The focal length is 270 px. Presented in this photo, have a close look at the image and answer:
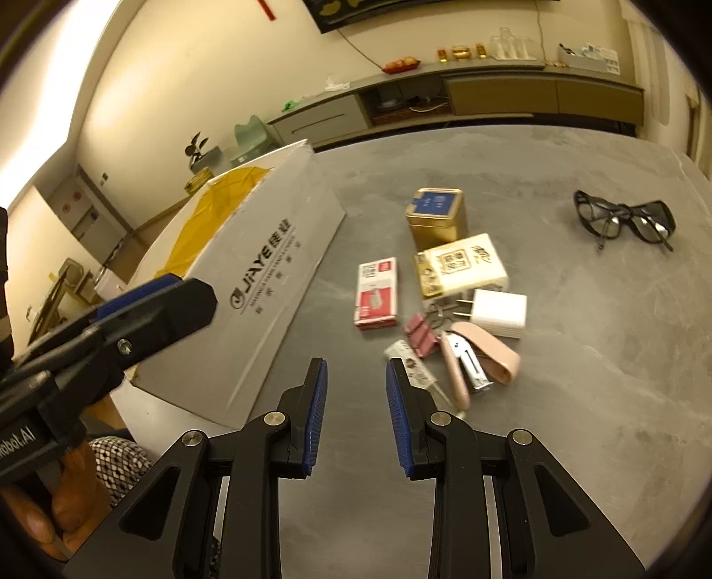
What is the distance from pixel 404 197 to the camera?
0.34 meters

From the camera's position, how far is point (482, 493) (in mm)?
46

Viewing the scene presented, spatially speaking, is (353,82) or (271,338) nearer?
(271,338)

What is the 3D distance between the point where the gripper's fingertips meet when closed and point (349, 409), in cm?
9.2

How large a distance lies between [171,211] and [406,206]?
3746 mm

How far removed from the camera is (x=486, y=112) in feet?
3.39

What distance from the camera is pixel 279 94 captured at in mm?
1533

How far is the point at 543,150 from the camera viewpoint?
0.983 ft

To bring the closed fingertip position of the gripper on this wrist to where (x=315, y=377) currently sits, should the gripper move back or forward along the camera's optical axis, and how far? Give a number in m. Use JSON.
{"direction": "back", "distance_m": 0.026}

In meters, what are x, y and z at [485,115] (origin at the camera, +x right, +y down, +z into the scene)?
(0.666, -0.903, 1.047)

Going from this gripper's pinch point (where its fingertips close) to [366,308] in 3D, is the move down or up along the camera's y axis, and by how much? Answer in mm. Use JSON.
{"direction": "up", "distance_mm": 24}

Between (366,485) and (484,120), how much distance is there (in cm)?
162.7

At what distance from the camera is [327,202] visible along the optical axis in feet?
1.06

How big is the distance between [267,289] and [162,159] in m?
3.20

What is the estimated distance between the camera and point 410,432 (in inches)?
2.88

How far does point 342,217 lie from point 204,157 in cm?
217.4

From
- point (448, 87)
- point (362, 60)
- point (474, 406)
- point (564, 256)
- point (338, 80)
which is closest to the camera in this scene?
point (474, 406)

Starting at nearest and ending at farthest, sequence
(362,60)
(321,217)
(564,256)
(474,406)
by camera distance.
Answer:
1. (474,406)
2. (564,256)
3. (321,217)
4. (362,60)

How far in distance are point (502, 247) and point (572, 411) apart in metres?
0.16

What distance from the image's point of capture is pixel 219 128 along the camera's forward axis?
6.057 feet

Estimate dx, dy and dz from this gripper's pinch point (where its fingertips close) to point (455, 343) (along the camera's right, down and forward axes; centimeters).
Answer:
(7.1, -0.2, 5.2)

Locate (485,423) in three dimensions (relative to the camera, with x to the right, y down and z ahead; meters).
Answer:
(0.090, 0.088, 0.156)

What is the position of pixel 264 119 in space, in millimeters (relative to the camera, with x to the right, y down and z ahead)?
(-692, -1358, 1732)

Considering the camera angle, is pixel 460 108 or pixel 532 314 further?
pixel 460 108

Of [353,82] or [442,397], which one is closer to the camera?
[442,397]

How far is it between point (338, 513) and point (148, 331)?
17.8cm

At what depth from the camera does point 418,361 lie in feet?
0.64
